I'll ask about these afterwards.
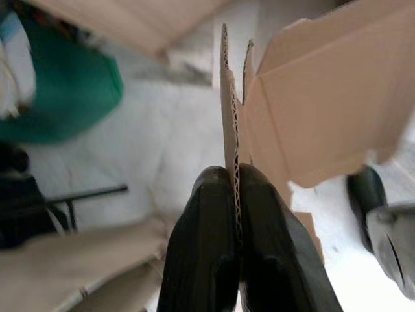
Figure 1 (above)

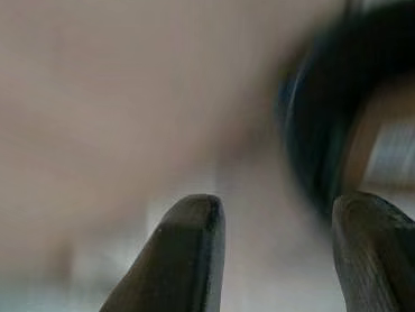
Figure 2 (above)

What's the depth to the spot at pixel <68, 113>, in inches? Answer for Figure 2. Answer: about 14.6 inches
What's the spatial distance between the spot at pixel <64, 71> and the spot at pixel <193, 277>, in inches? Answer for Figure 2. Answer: about 11.4 inches
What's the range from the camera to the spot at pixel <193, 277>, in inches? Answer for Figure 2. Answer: about 2.6 inches
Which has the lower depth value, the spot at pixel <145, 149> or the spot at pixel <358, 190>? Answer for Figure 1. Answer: the spot at pixel <358, 190>
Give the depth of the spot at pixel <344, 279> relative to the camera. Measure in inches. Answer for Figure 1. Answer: about 23.7 inches
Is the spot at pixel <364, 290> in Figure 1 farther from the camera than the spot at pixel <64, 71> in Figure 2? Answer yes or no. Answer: yes
